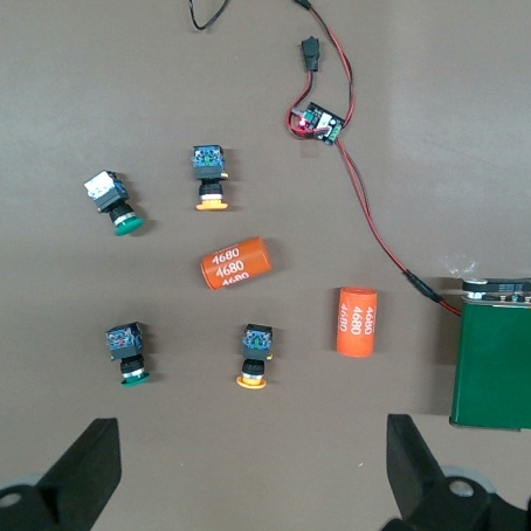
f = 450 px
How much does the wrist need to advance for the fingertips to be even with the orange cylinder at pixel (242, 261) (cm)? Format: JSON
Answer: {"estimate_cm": 39.1}
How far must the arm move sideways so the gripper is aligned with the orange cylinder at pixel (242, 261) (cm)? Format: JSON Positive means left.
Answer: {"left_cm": 4.1}
